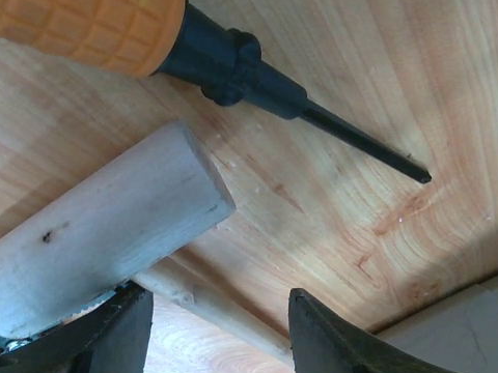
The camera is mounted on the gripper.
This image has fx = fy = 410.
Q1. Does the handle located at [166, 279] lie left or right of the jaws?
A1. left

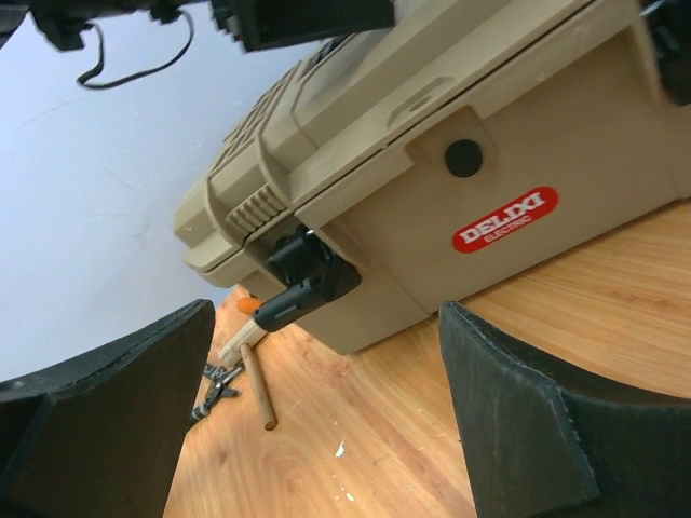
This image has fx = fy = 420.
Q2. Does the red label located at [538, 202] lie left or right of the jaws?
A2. right

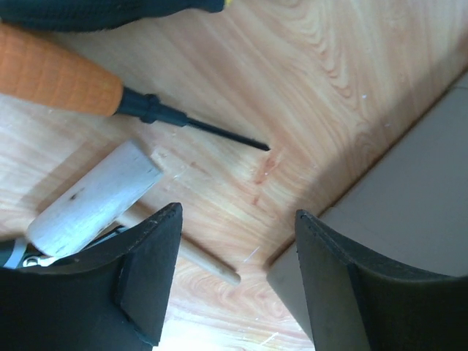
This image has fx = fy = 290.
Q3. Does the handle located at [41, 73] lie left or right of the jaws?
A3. left

